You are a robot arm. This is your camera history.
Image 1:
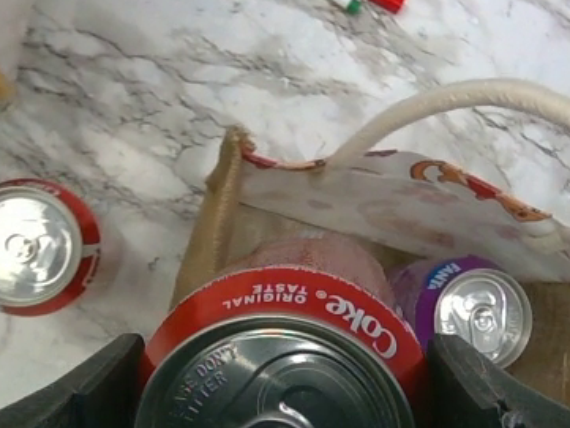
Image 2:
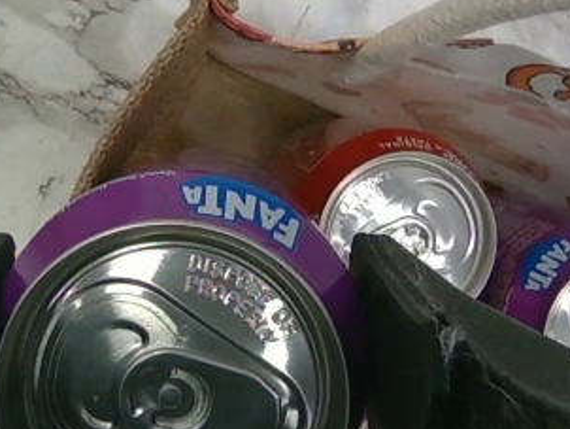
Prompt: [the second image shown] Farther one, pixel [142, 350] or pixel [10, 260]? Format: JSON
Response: {"result": "pixel [10, 260]"}

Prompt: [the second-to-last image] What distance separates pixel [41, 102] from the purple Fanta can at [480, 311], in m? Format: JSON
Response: {"result_m": 0.293}

